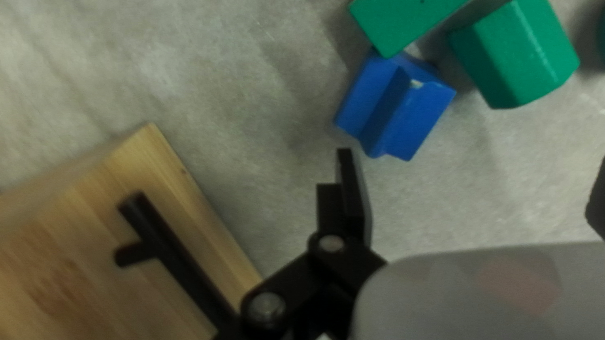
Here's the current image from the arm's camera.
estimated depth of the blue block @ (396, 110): 177 millimetres
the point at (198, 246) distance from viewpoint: 250 millimetres
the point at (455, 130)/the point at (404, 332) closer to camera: the point at (404, 332)
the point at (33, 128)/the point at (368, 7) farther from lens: the point at (33, 128)
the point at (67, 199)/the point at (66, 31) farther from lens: the point at (66, 31)
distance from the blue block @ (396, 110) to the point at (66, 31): 189 millimetres
